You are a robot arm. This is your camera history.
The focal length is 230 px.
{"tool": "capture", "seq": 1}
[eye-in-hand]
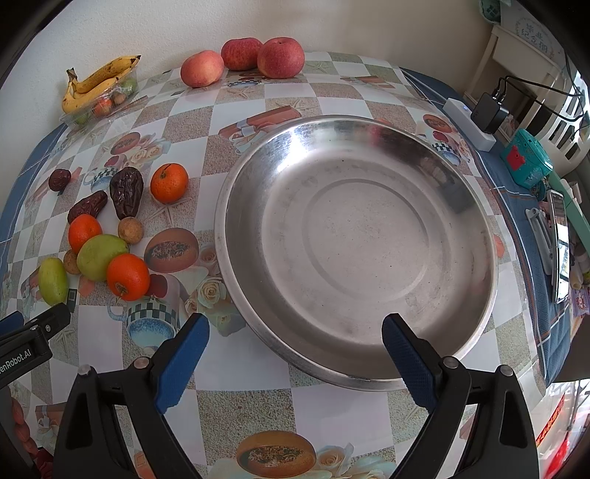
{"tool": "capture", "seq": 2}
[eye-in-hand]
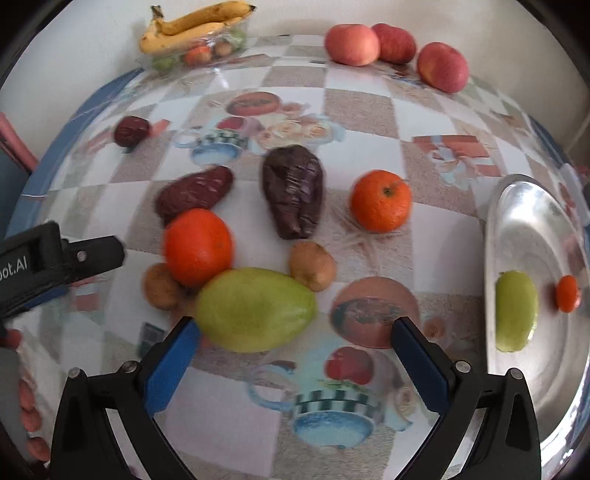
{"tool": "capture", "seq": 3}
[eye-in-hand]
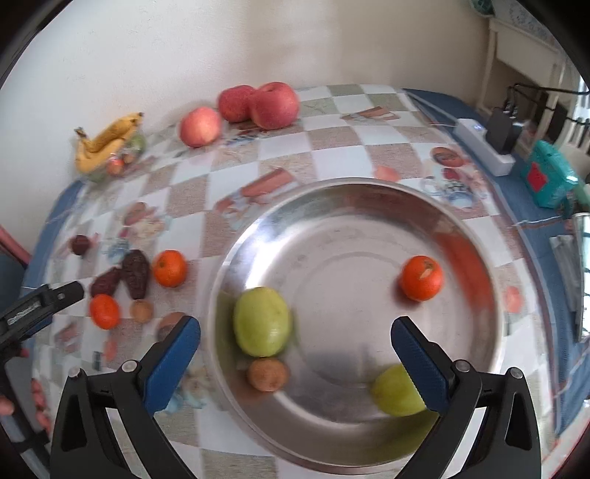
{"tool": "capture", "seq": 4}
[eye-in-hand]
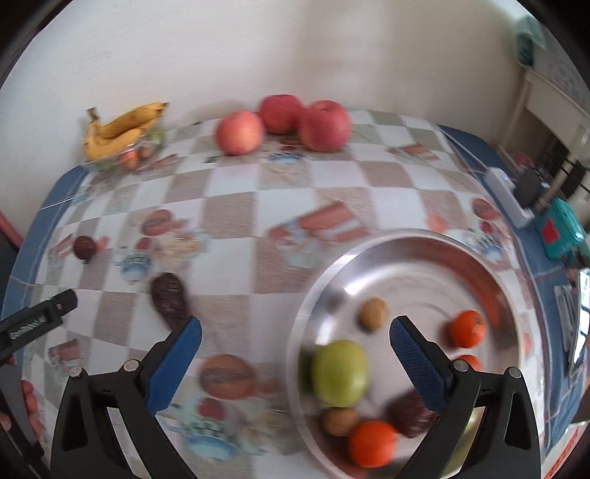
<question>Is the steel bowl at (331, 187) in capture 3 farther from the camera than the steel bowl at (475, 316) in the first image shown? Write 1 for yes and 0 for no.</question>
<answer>1</answer>
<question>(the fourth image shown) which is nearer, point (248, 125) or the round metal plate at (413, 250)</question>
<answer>The round metal plate at (413, 250)</answer>
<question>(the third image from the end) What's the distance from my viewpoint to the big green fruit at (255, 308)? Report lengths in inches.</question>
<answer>3.3 inches</answer>
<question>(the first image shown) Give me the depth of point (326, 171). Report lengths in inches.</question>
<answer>7.9 inches</answer>
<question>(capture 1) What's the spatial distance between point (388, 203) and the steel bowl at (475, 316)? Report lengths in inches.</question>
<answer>4.9 inches</answer>
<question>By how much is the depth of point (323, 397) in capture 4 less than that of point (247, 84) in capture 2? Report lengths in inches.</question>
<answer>2.3 inches</answer>
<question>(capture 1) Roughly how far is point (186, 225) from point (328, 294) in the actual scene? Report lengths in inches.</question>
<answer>5.0 inches</answer>
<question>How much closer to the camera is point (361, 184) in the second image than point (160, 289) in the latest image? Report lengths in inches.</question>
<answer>2.3 inches</answer>
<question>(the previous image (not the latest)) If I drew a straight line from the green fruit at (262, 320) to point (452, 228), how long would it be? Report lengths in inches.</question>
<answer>6.8 inches</answer>
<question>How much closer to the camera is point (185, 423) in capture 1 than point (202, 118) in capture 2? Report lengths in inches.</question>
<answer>2.4 inches</answer>
